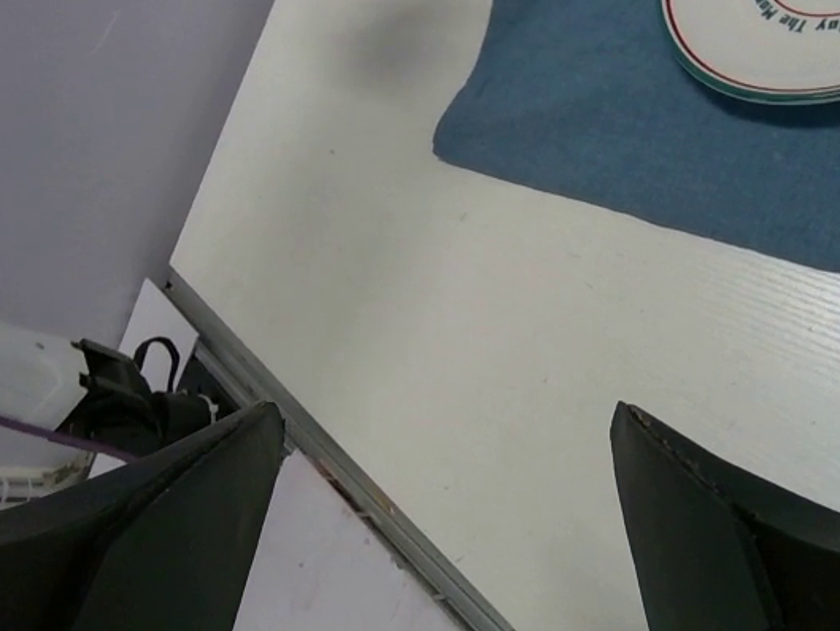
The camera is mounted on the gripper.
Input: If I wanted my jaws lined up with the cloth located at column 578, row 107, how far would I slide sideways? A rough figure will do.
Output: 73 mm to the right
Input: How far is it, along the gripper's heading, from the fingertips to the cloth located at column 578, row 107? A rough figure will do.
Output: 291 mm
